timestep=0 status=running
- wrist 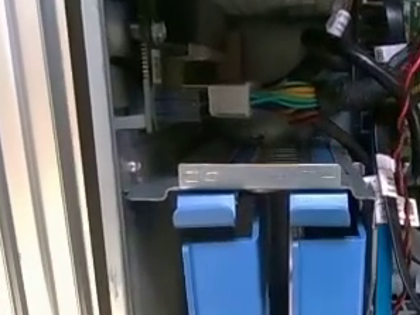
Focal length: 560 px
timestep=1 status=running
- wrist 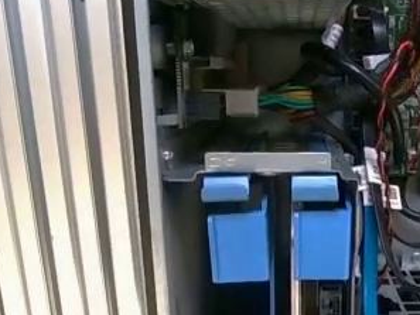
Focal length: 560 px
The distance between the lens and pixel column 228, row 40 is 11 inches.
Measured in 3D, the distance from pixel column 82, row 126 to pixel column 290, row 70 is 5 inches.
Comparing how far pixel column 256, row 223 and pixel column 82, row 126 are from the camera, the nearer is pixel column 256, row 223.
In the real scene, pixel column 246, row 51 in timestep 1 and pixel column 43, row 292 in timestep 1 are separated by 8 inches, point to point.
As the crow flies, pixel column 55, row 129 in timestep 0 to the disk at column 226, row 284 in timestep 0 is 7 inches.
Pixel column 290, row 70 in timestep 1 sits 13 inches from the camera.
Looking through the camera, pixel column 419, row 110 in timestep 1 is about 13 inches away.
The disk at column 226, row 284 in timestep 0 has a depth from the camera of 6 inches.
